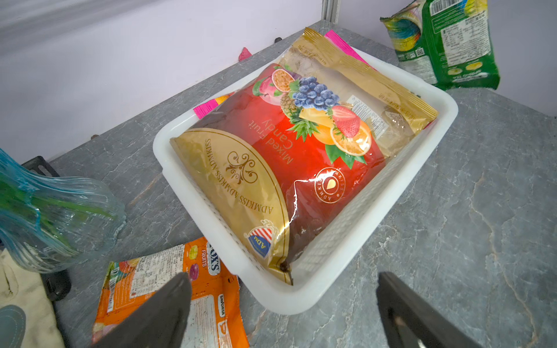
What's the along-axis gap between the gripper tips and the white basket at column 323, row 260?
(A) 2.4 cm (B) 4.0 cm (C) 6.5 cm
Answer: C
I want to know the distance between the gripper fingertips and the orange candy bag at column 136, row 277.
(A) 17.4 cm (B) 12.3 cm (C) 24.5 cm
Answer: C
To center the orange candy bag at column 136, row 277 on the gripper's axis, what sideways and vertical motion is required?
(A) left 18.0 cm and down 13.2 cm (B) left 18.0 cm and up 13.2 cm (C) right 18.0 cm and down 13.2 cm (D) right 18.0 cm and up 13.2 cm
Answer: A
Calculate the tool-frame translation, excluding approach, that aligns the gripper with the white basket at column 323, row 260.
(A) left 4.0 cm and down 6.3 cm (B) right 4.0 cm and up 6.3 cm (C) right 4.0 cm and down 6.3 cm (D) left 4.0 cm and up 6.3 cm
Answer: C
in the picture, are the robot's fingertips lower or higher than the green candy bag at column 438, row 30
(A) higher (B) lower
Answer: B
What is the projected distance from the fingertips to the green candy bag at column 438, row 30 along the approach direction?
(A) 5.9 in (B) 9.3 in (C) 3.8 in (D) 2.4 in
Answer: B
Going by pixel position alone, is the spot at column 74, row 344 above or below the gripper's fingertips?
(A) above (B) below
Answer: B
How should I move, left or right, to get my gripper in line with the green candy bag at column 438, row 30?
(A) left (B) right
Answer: B
